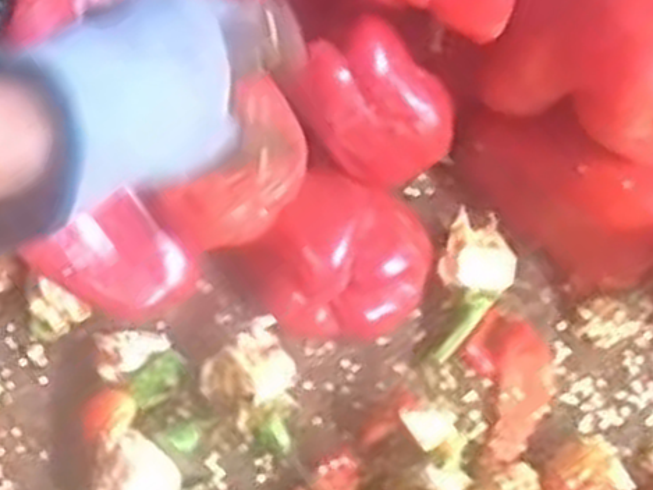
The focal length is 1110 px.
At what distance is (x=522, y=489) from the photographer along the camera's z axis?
0.539 m

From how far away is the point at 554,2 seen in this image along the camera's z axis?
1.677 ft

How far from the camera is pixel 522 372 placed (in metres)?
0.577

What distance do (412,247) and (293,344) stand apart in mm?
81

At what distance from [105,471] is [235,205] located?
0.141m

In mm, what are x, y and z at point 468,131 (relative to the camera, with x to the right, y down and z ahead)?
(72, -58, 580)

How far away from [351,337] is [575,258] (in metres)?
0.119

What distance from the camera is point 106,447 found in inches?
20.70

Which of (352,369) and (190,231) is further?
(352,369)

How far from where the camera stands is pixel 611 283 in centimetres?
57.5

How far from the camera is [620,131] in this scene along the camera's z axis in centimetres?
50.1

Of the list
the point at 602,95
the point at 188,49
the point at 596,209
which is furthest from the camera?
the point at 596,209

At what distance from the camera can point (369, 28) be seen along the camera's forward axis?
53.9cm

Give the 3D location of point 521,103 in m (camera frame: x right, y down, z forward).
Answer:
(0.091, -0.066, 0.534)

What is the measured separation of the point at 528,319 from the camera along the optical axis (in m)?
0.598

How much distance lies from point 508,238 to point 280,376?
0.475ft

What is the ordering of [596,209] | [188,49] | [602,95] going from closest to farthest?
[188,49]
[602,95]
[596,209]

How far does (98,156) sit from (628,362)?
34.2cm

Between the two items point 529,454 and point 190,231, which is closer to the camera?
point 190,231

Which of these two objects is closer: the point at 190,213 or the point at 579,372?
the point at 190,213

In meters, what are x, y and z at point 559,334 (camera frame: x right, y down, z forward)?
(0.118, 0.046, 0.592)

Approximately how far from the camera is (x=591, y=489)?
53.4 cm

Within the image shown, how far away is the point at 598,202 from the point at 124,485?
0.859 feet
